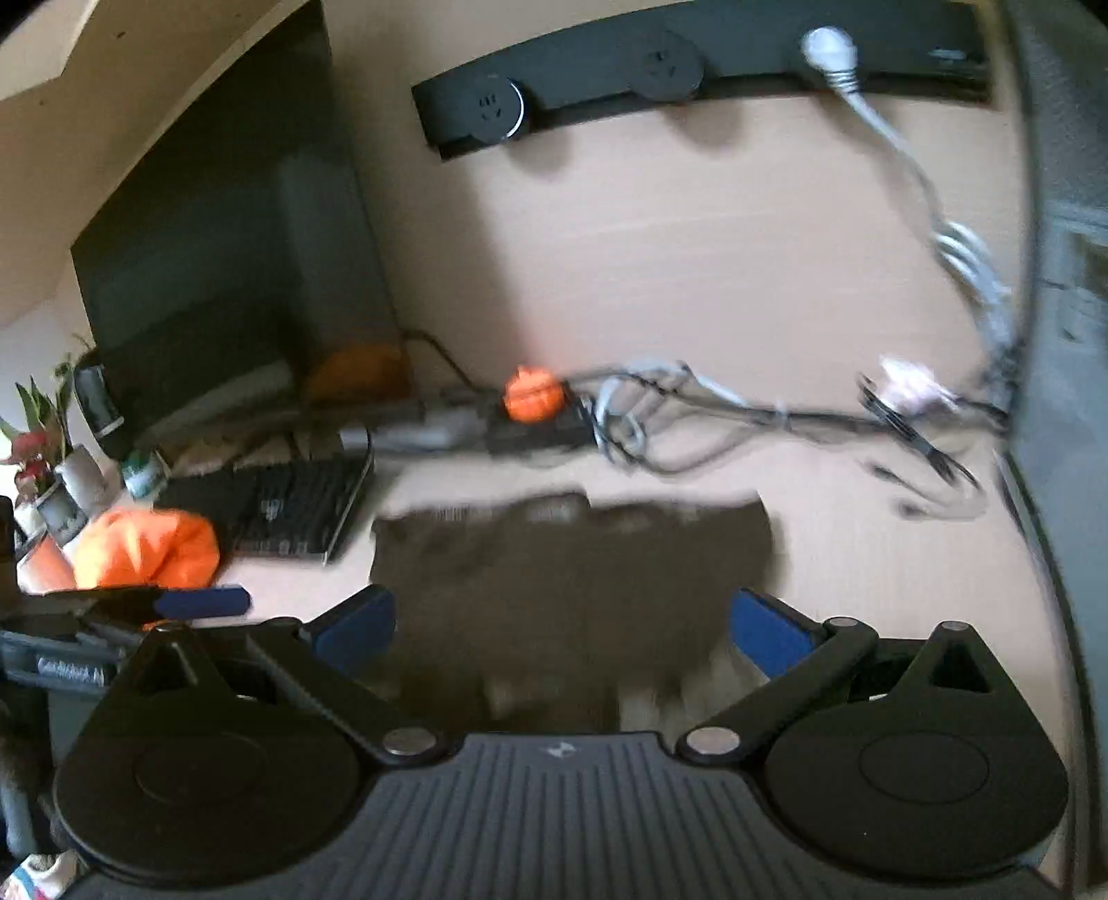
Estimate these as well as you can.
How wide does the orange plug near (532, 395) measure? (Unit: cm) Roughly 6.0 centimetres.
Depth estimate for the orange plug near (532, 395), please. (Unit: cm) 49.4 centimetres or so.
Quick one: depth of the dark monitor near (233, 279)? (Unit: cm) It's 42.6 centimetres away.
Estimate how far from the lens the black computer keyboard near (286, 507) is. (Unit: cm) The camera is 50.3 centimetres from the black computer keyboard near (286, 507).
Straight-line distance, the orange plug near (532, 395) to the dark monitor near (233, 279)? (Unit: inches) It comes to 13.3 inches.
